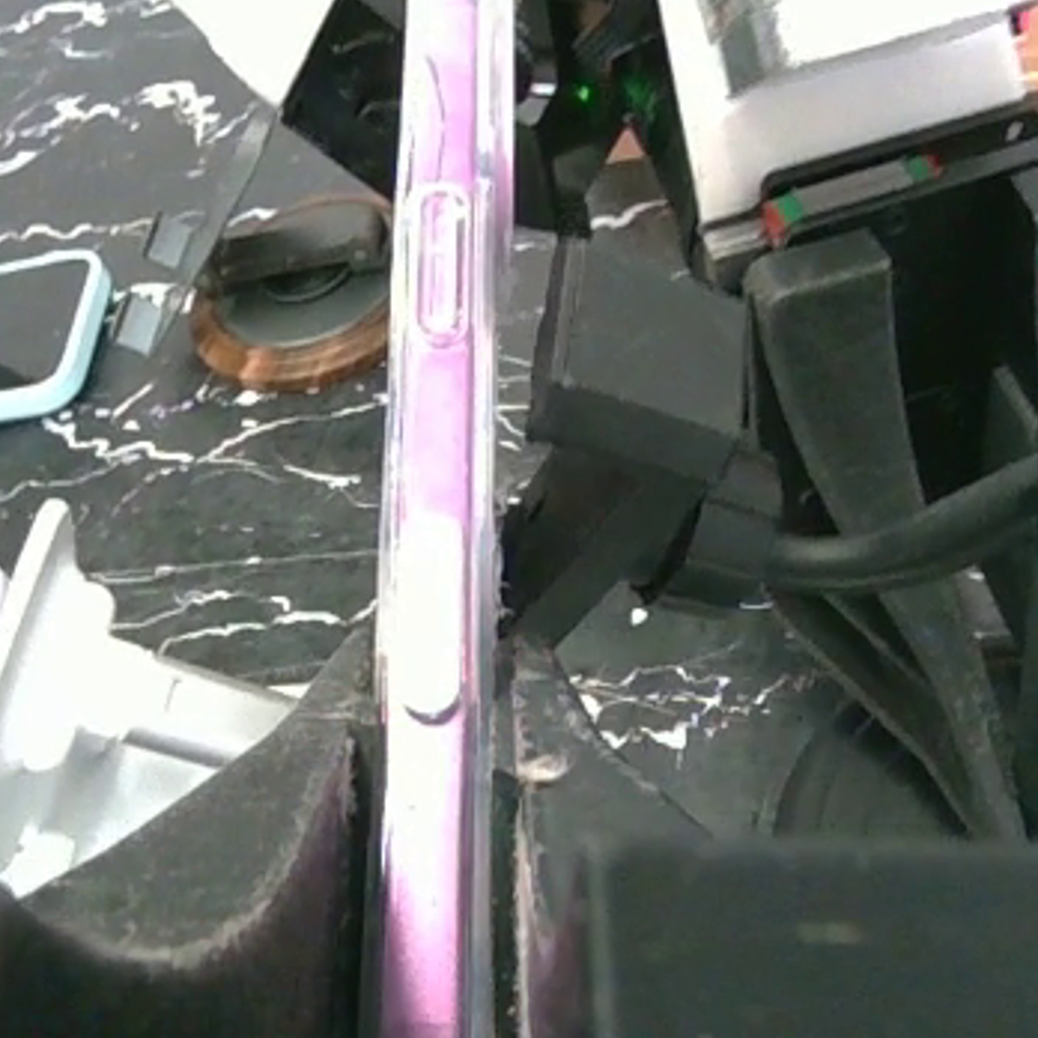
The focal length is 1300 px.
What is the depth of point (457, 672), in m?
0.111
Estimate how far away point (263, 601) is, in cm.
37.5
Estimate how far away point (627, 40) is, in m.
0.286
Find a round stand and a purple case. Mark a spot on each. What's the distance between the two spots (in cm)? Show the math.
Round stand: pixel (857, 788), depth ≈ 27.8 cm
Purple case: pixel (460, 70), depth ≈ 13.0 cm
Offset in the image plane ≈ 13.2 cm
Depth offset = 27.8 − 13.0 = 14.8 cm
Straight-line distance = √(offset in the image plane² + depth offset²) = √(13.2² + 14.8²) = 19.8 cm
